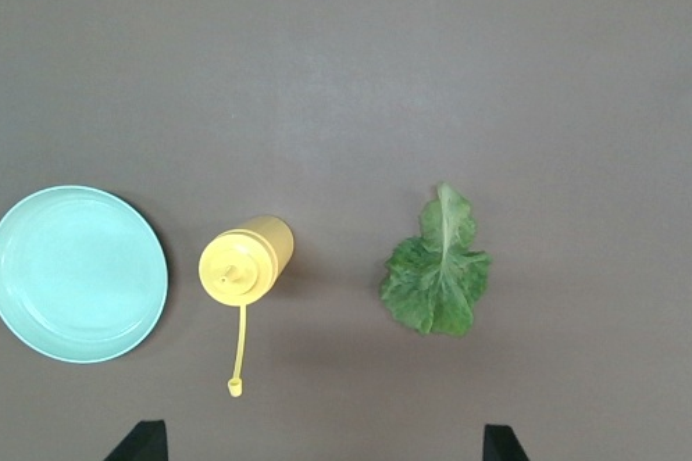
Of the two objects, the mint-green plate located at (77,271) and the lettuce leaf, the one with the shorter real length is the lettuce leaf.
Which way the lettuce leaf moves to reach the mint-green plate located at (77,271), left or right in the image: left.
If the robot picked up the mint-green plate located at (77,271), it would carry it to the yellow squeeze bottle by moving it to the right in the frame.
